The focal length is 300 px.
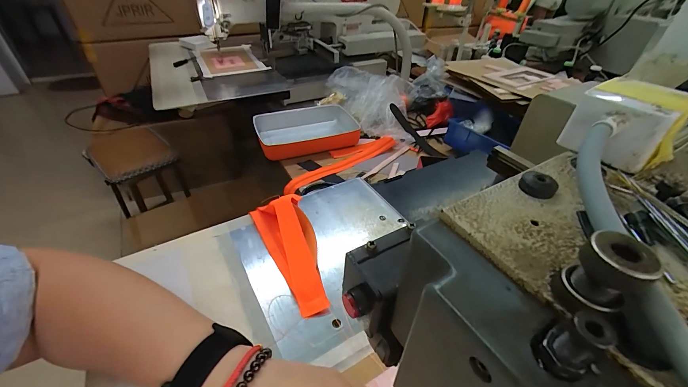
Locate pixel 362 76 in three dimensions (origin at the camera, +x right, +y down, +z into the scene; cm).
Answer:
(6.3, -40.2, 101.3)

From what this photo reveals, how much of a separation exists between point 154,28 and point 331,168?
1.275 m

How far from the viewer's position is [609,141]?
0.158 m

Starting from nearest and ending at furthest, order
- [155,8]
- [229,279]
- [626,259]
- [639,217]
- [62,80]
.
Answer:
[626,259]
[639,217]
[229,279]
[155,8]
[62,80]

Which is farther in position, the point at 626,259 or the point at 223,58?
the point at 223,58

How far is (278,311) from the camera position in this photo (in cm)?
34.2

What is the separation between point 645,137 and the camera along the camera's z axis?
0.485 ft

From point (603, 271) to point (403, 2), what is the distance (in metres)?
2.382

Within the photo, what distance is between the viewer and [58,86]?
203.4 centimetres

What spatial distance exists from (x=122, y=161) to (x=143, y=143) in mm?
103

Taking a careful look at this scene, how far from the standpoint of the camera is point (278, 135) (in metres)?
0.826

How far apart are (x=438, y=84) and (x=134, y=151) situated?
1.160 m

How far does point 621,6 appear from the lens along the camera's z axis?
125.1cm

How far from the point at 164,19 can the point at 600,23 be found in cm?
188.7

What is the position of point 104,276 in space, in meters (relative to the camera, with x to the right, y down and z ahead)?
(-0.215, 0.074, 0.265)

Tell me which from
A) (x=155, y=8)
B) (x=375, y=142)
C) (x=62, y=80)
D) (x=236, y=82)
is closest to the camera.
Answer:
(x=375, y=142)

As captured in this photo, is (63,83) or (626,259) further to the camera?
(63,83)

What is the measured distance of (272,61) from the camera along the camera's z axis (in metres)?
1.051

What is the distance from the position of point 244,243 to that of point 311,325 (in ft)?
0.509

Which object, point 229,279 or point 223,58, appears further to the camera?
point 223,58

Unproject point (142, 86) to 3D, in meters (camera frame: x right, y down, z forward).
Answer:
(-0.914, -0.484, 1.341)

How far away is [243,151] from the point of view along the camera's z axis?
154.0 cm

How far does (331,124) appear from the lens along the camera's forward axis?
886mm
